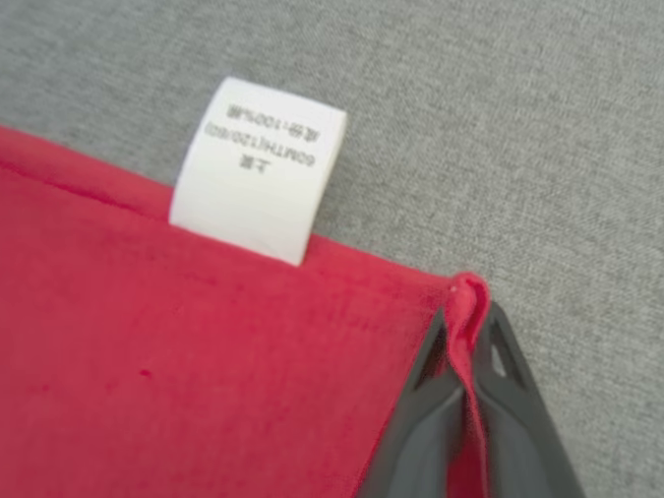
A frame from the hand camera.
nearer to lens (the spot at pixel <532, 204> / the spot at pixel <259, 46>): The spot at pixel <532, 204>.
the spot at pixel <117, 141> vs the spot at pixel <268, 179> nearer camera: The spot at pixel <268, 179>.
distance camera to the spot at pixel <479, 50>: 0.130 metres.
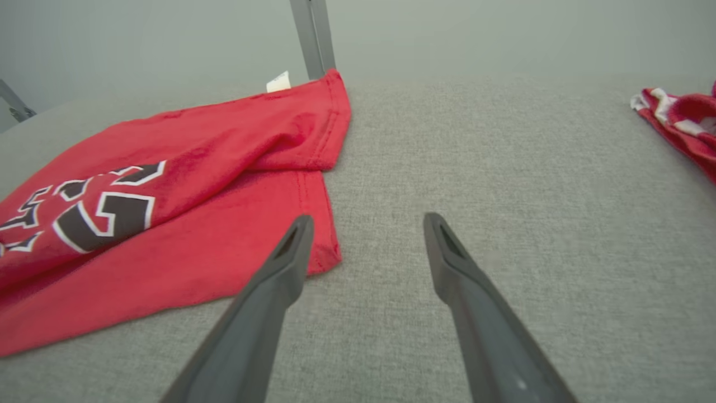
nearer to lens (the spot at pixel <117, 353> / the spot at pixel <570, 365>): The spot at pixel <570, 365>.
the spot at pixel <180, 34> vs the spot at pixel <109, 252> nearer camera: The spot at pixel <109, 252>.
distance camera to the spot at pixel <113, 307>: 0.149 metres.
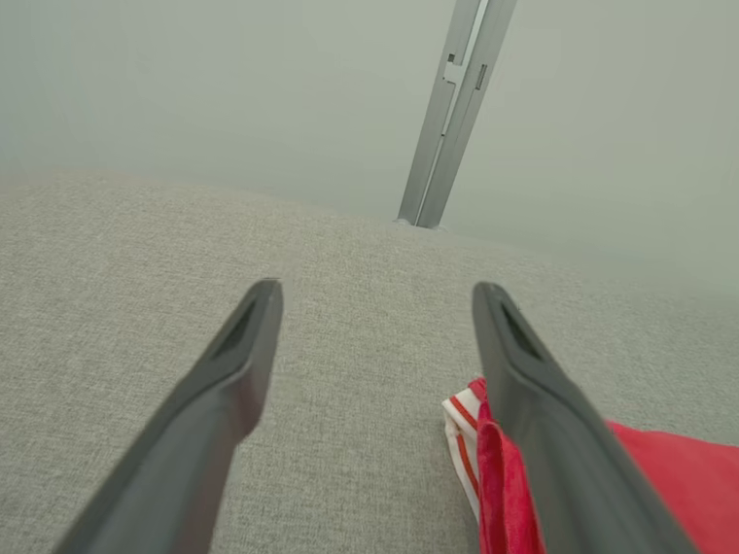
nearer to lens (the spot at pixel <382, 520> / the spot at pixel <361, 104>): The spot at pixel <382, 520>.
the spot at pixel <11, 379> vs the spot at pixel <136, 251> nearer camera: The spot at pixel <11, 379>.
distance camera to the spot at pixel <431, 2>: 0.633 metres.
